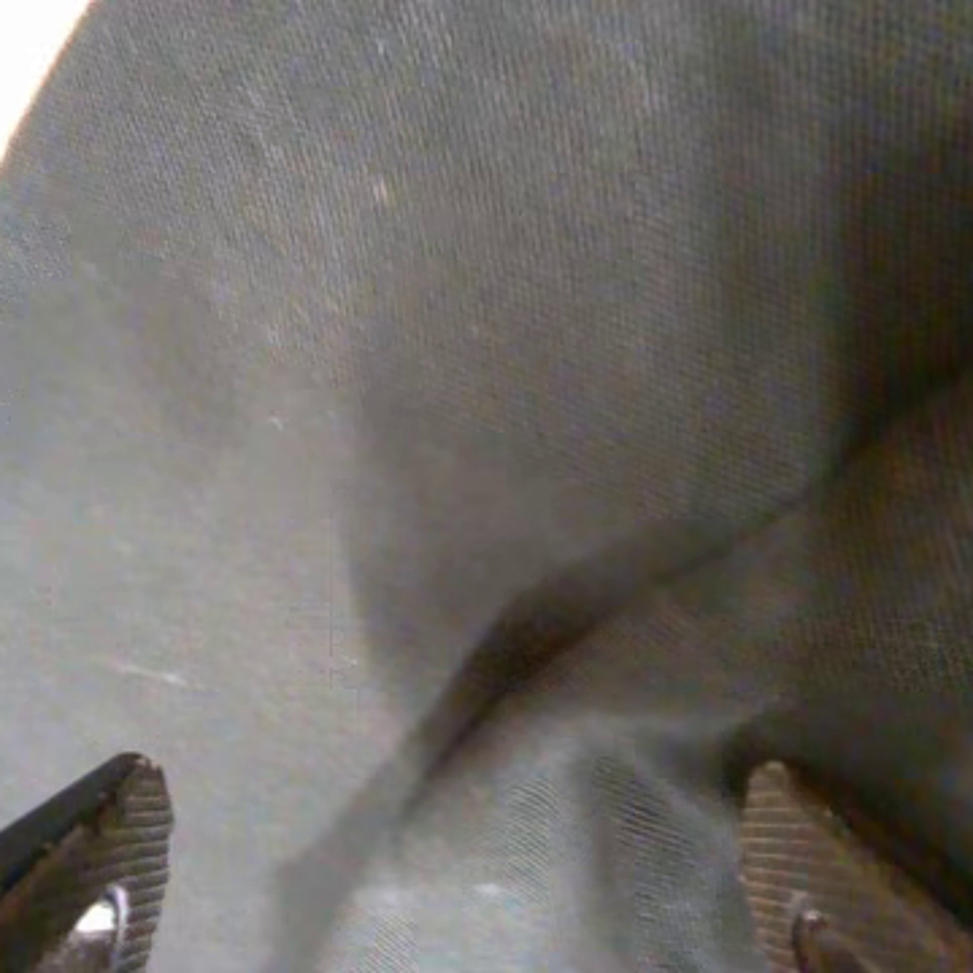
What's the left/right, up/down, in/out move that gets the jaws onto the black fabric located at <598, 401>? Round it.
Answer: Right: 2 cm; up: 4 cm; forward: 3 cm
